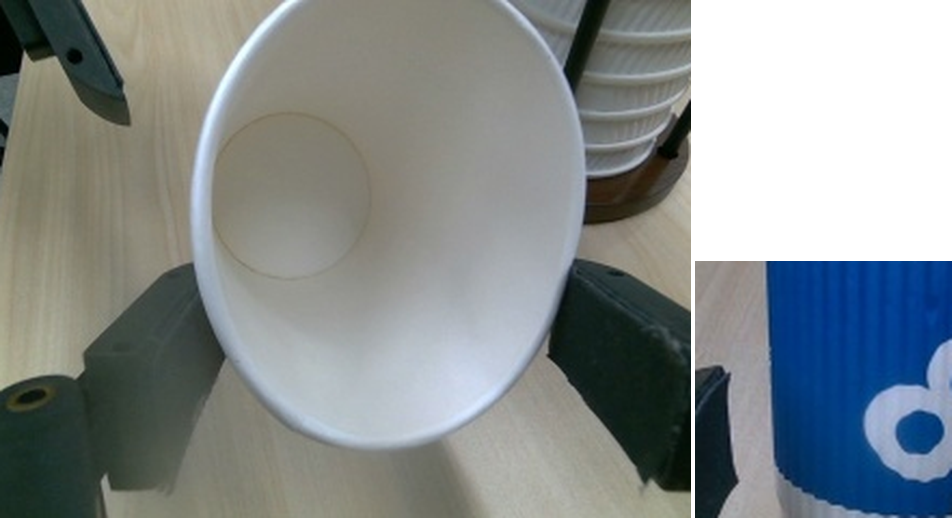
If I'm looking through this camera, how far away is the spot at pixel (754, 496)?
0.192 metres

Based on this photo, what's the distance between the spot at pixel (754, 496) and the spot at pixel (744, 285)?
0.088 metres

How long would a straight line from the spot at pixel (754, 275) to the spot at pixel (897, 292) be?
0.150 metres

